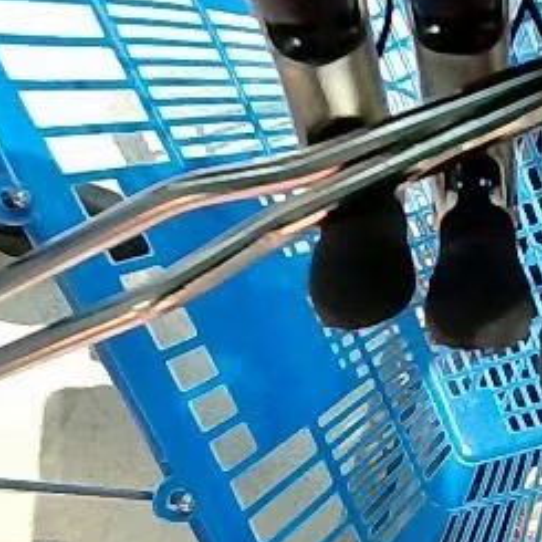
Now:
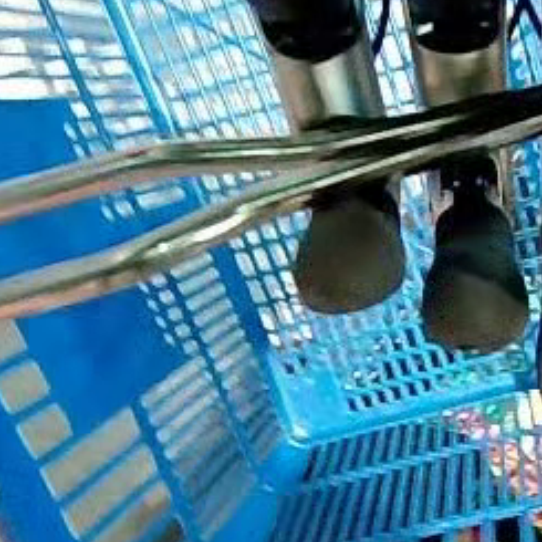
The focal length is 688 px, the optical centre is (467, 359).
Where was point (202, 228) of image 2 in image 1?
moved
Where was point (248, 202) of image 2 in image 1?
moved
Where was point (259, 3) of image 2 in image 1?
on the gripper
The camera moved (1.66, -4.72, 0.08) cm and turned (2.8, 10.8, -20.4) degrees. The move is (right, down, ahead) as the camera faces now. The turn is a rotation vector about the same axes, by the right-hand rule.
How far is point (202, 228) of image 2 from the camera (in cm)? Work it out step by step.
Same point in image 1: it moved, so can't triangulate
Depth ~ 11.0 cm
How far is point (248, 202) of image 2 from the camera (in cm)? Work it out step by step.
Same point in image 1: it moved, so can't triangulate
Depth ~ 11.0 cm
